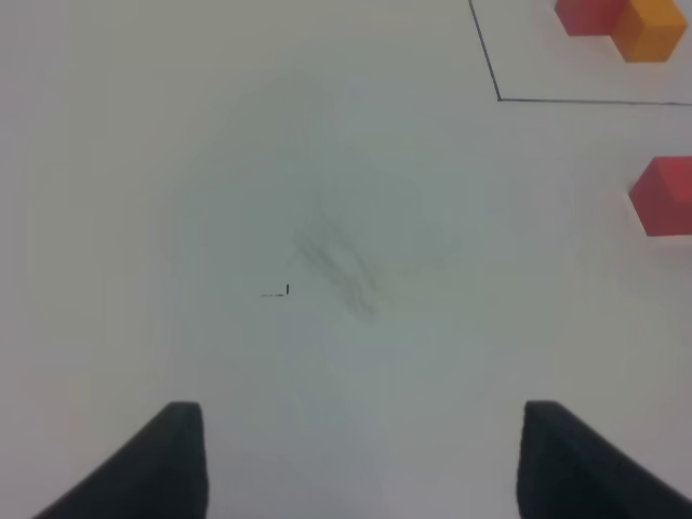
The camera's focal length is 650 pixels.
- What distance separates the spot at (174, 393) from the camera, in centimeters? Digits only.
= 38.0
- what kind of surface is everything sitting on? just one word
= table
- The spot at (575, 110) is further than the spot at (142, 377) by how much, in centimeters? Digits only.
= 17.4
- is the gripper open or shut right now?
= the gripper is open, with its two fingers well apart.
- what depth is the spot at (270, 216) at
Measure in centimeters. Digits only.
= 46.1
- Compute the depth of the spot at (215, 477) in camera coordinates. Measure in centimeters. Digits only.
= 35.2
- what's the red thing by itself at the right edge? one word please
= block
